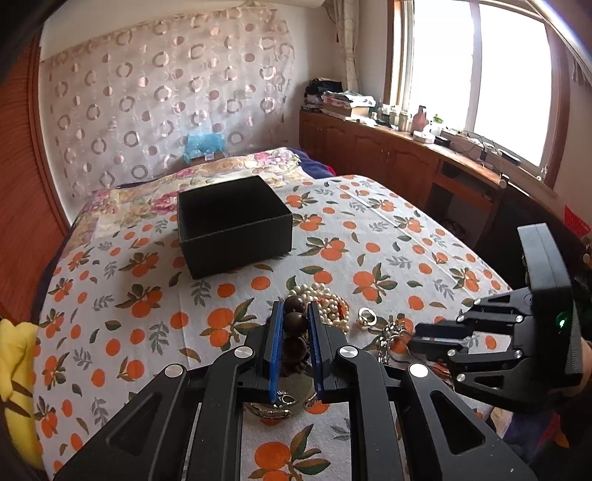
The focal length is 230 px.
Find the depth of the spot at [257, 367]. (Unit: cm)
Estimated at 6.9 cm.
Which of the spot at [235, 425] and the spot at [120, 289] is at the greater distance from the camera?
The spot at [120, 289] is the farther one.
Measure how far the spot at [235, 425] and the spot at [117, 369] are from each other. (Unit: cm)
20.5 cm or so.
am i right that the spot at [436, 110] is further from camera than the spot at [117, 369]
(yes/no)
yes
